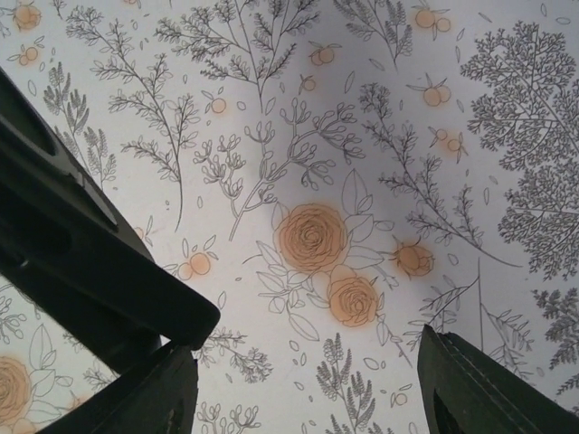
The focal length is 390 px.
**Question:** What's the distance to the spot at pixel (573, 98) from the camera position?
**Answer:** I'd say 0.204 meters.

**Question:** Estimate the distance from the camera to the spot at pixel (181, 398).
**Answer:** It's 0.088 meters away.

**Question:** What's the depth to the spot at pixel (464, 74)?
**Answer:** 0.214 meters, roughly.

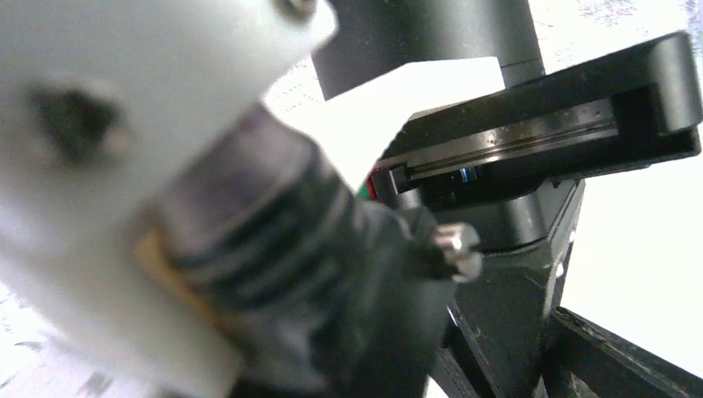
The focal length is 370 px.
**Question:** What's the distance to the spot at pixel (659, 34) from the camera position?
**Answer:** I'd say 0.362 meters.

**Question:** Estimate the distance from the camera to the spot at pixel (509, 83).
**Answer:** It's 0.078 meters away.

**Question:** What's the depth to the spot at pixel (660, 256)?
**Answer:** 0.296 meters, roughly.

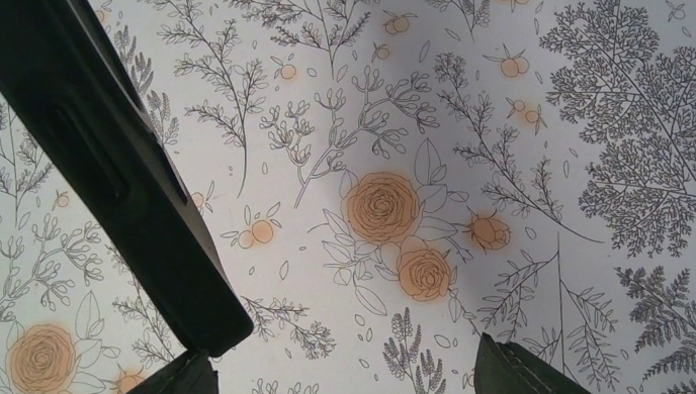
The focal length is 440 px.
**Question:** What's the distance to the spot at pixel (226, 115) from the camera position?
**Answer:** I'd say 0.251 meters.

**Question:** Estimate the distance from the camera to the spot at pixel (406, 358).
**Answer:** It's 0.213 meters away.

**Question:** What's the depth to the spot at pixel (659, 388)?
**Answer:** 0.199 meters, roughly.

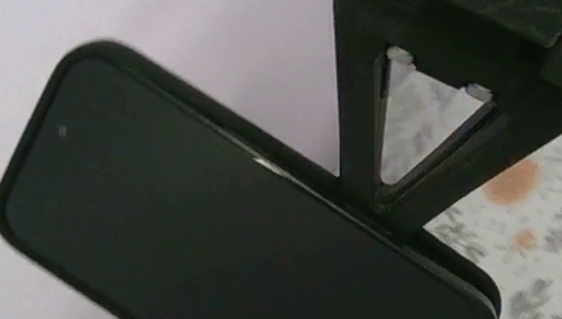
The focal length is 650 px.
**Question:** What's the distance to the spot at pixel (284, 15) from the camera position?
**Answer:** I'd say 0.513 meters.

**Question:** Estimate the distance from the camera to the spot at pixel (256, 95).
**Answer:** It's 0.514 meters away.

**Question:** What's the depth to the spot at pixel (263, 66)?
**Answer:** 0.512 meters, roughly.

